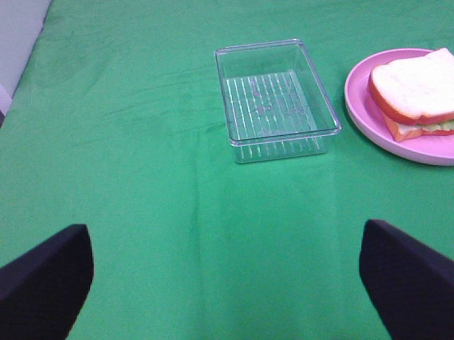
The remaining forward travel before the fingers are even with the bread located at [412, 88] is 34.4 cm.
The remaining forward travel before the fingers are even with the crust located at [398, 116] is 31.8 cm.
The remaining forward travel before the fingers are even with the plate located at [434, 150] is 30.3 cm.
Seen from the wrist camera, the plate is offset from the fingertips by 26.1 cm to the right.
